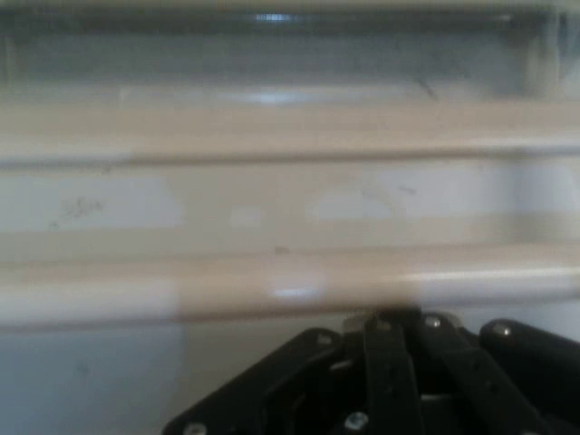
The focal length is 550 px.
How far is the spot at pixel x=89, y=73 from the spot at pixel x=273, y=68? (Unit: cm) Number only.
12

The spot at pixel x=520, y=52 to the spot at pixel x=108, y=194, how far? (Unit: cm) Number only.
29

What distance separates the spot at pixel x=214, y=71 from the camera? (Unit: cm) Number only.
36

